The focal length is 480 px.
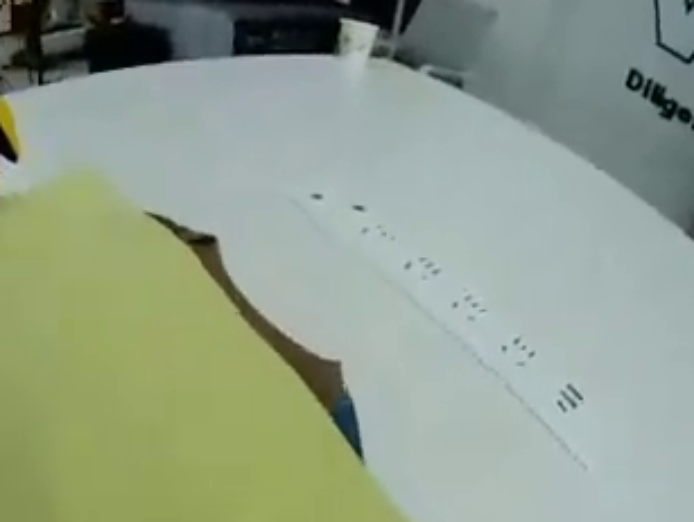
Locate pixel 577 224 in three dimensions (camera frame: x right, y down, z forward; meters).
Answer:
(0.252, -0.051, 0.481)

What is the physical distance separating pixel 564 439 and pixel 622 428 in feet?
0.188

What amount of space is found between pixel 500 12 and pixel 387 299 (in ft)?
7.712

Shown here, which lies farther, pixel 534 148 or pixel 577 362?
pixel 534 148

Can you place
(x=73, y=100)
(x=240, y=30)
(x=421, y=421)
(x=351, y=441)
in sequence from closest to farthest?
1. (x=351, y=441)
2. (x=421, y=421)
3. (x=73, y=100)
4. (x=240, y=30)

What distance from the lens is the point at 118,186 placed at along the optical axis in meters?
0.334

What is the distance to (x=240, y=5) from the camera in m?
1.927

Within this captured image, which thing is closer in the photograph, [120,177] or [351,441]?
[351,441]

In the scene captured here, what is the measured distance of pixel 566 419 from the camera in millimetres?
242

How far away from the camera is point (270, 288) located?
0.268 meters

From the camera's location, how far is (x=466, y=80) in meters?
2.033

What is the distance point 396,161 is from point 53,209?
0.317 metres

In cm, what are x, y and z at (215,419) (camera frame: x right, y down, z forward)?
(-5.3, 6.5, 18.5)

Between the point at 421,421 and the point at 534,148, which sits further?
the point at 534,148

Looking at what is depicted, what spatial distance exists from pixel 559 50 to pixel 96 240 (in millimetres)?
2509

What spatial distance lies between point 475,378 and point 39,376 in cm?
22.1

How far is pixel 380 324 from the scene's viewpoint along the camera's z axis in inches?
10.44

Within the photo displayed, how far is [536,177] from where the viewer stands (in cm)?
56.5

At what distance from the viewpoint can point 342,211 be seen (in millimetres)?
361

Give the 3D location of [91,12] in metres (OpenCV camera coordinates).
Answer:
(-2.003, -2.348, 3.398)

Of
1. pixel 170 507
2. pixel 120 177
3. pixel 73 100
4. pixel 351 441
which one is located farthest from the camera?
pixel 73 100

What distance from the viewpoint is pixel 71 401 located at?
0.568 ft

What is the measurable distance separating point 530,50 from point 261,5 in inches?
49.86
